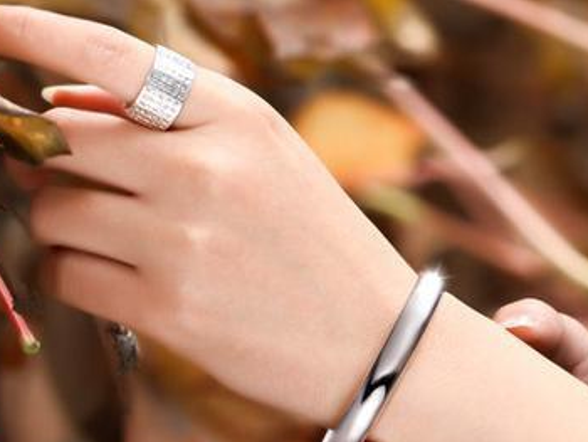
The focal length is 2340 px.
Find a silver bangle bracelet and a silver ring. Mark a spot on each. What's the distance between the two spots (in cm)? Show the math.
Silver bangle bracelet: at (380, 378), depth ≈ 63.0 cm
Silver ring: at (163, 91), depth ≈ 60.1 cm
Difference in the image plane ≈ 9.5 cm
Depth difference = 63.0 − 60.1 = 2.9 cm
Distance = √(difference in the image plane² + depth difference²) = √(9.5² + 2.9²) = 9.9 cm
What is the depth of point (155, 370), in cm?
80.3
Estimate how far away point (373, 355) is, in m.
0.633
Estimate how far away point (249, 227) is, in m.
0.615
